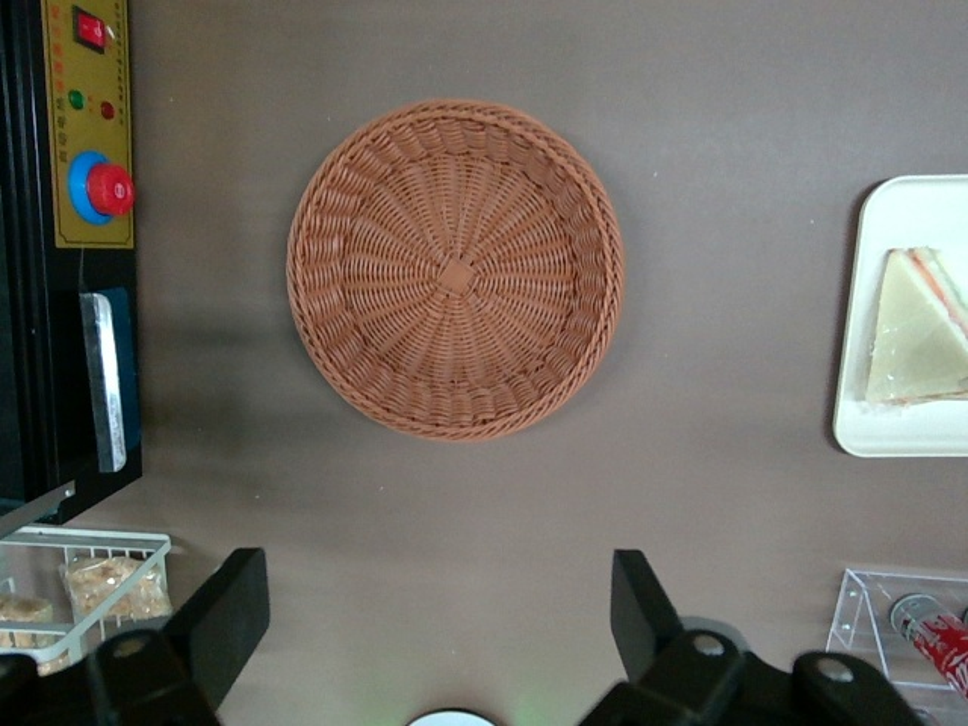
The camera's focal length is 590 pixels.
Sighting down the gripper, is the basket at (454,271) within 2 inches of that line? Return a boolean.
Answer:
False
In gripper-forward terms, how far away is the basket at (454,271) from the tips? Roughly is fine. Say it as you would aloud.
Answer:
Sixteen inches.
